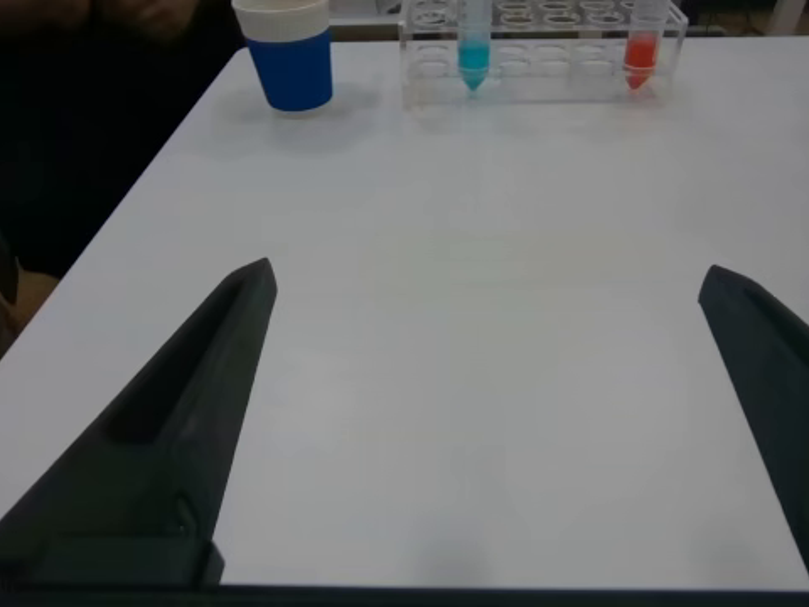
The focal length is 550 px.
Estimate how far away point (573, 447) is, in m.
0.248
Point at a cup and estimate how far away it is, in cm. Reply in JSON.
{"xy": [287, 59], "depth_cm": 43.9}
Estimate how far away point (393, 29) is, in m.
1.974
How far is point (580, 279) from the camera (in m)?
0.328
